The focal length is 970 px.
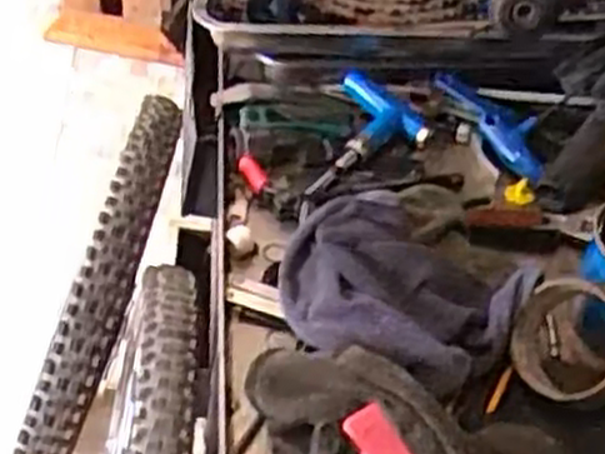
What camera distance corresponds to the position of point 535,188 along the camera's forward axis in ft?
2.822

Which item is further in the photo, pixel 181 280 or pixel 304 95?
pixel 181 280

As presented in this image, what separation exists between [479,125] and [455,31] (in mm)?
89

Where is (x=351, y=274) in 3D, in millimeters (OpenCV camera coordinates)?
(35, 34, 690)

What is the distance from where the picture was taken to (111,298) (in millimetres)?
1108

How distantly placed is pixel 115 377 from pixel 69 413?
430 millimetres

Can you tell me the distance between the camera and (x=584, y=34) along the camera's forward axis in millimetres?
896

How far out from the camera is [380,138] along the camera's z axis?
90.1 centimetres

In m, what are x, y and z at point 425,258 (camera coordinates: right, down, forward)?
(0.091, 0.023, 0.723)

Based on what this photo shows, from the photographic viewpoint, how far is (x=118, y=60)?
2427mm

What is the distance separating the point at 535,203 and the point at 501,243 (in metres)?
0.054

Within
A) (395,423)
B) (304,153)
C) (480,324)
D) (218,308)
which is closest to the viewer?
(395,423)

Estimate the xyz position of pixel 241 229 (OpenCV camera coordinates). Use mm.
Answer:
(-50, 2, 794)

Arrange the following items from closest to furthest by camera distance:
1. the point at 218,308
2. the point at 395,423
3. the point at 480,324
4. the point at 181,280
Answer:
the point at 395,423 → the point at 480,324 → the point at 218,308 → the point at 181,280

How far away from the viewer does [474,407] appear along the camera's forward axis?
0.674 m

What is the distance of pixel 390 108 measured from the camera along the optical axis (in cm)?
92.7

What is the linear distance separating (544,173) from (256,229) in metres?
0.259

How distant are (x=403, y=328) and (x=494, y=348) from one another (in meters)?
0.073

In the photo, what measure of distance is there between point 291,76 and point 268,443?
40.3 cm

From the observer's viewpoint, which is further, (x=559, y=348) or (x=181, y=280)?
(x=181, y=280)

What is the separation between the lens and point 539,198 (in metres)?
0.855

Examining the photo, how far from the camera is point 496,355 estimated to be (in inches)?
27.10

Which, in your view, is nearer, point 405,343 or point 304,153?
point 405,343
